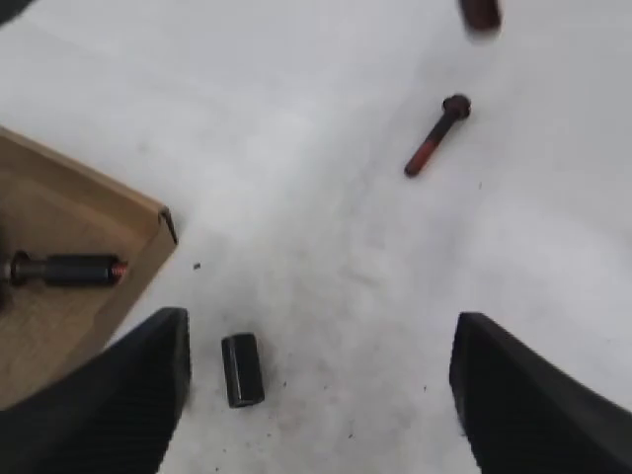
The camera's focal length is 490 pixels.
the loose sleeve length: 0.034 meters.
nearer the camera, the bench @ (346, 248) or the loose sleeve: The loose sleeve.
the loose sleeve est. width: 0.017 meters.
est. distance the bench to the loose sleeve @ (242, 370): 0.094 meters.
